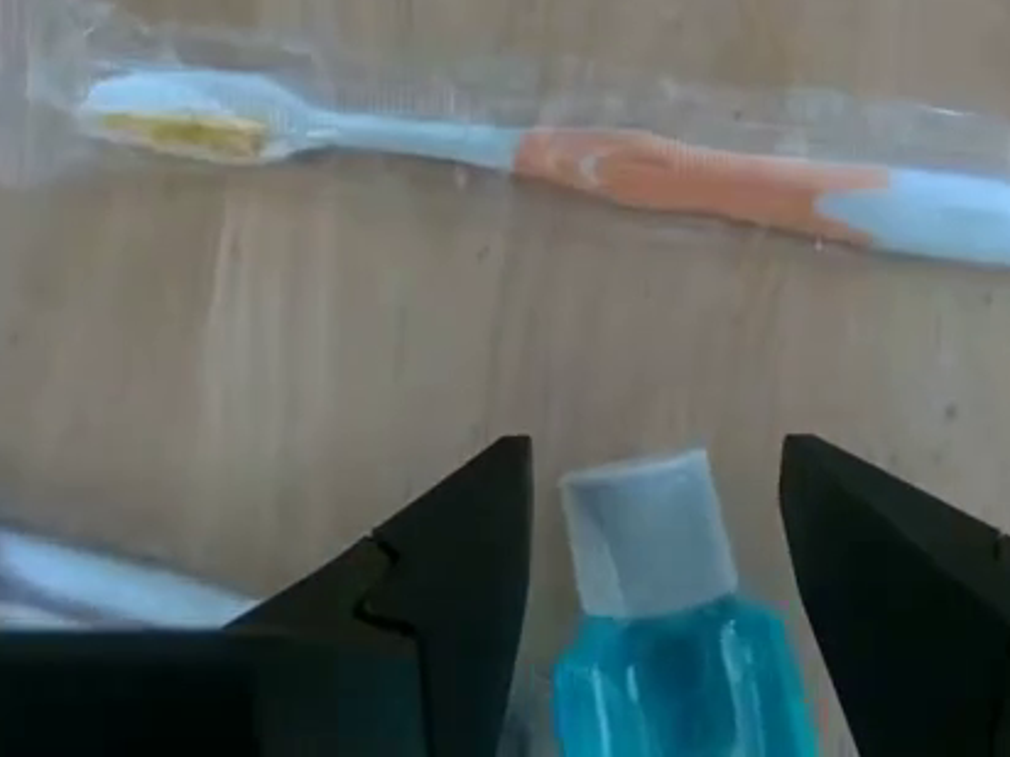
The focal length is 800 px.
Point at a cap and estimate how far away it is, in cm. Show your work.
Pixel: (641, 535)
Edge pixels: (569, 550), (724, 524)
Span in the image = sqrt((724 - 569)^2 + (550 - 524)^2) = 157 px
Real span ≈ 2.2 cm
Distance = focal length * real span / span in the image = 800 * 2.2 / 157 = 11.2 cm
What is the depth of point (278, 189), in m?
0.127
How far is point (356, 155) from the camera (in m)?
0.128
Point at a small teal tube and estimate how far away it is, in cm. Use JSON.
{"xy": [660, 660], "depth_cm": 10.2}
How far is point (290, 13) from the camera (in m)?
0.130
